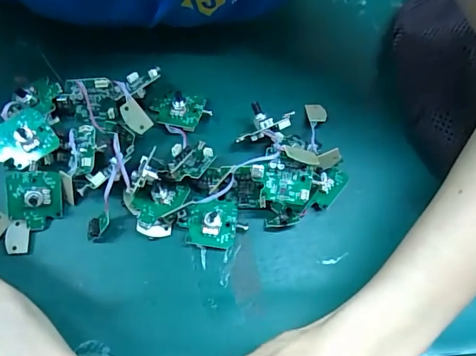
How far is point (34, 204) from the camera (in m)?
0.30
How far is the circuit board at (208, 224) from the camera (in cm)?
31.4
